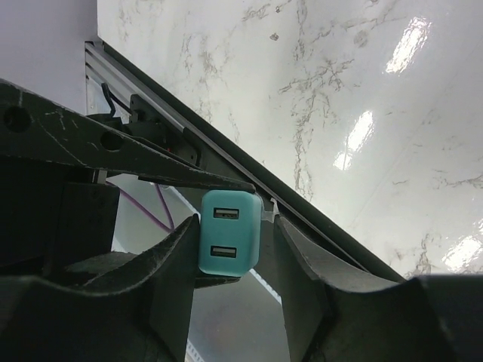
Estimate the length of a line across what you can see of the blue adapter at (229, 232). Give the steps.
Physical size ≈ 4.0 cm
Edges: (226, 275), (233, 191)
Size in pixels = √((233 - 226)² + (275 - 191)²) = 84 px
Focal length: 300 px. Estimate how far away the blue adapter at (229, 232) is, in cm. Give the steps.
Depth = focal length · physical size / size in pixels = 300 · 4.0 / 84 = 14.3 cm
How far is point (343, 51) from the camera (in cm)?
26.1
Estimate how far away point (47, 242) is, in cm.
11.6
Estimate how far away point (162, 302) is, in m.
0.074
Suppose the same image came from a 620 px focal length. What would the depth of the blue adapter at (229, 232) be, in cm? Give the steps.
Depth = focal length · physical size / size in pixels = 620 · 4.0 / 84 = 29.5 cm
